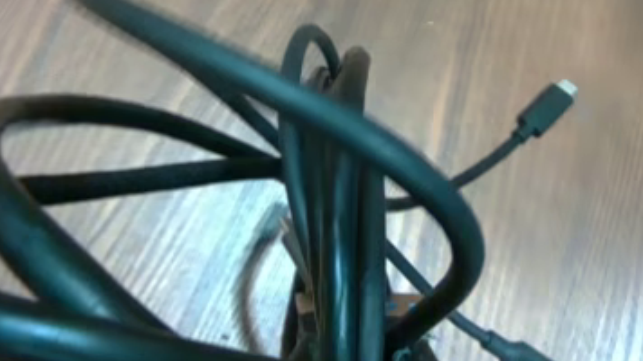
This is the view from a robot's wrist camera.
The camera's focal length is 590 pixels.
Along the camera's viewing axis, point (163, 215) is 37 centimeters out.
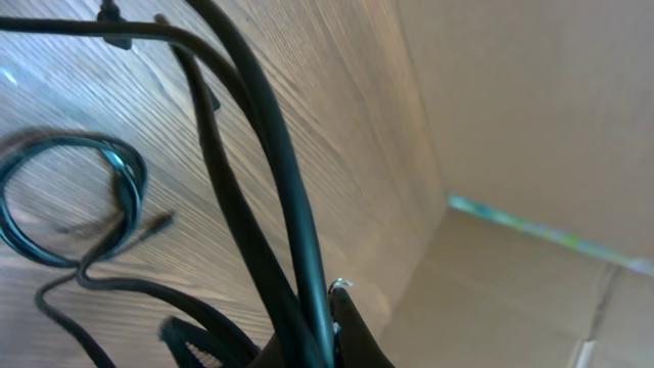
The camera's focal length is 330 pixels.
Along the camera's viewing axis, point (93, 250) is 32 centimeters out.
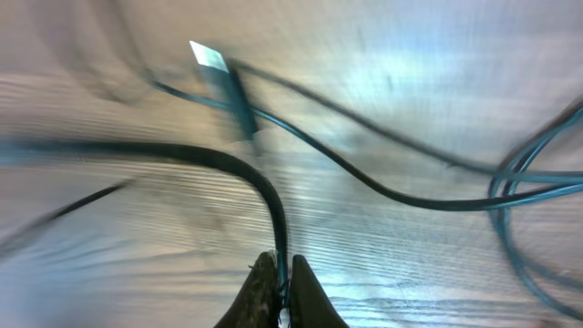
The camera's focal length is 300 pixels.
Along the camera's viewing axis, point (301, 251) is 25 centimeters out.
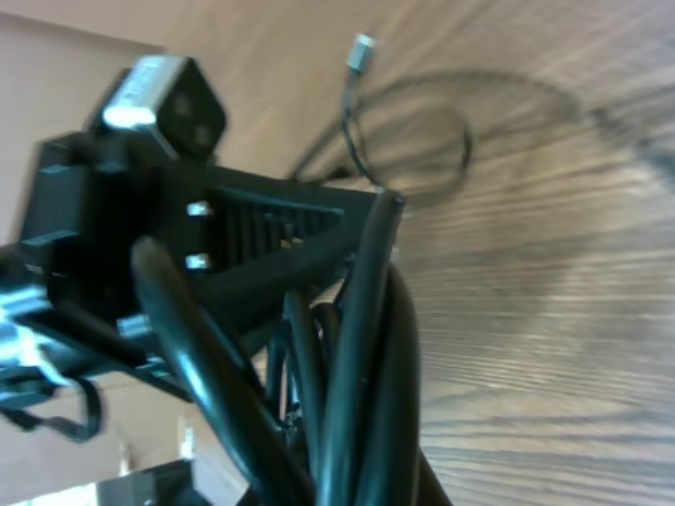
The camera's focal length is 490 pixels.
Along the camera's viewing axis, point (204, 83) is 22 centimeters out.
